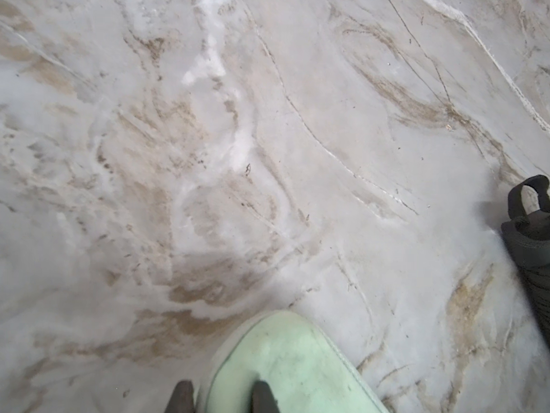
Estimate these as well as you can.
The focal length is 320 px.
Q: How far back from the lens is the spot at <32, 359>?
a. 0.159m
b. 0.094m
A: b.
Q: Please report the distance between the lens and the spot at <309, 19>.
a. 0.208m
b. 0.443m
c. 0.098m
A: a.
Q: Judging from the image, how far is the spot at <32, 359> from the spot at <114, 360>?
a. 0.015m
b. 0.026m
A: b.
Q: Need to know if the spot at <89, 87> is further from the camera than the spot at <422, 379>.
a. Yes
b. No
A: b.
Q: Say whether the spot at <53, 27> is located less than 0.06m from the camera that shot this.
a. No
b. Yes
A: a.
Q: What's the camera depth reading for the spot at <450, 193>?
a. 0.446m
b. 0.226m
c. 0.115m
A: b.
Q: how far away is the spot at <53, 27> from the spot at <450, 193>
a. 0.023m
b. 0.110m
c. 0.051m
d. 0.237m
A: d.
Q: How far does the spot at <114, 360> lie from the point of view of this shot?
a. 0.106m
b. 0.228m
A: a.
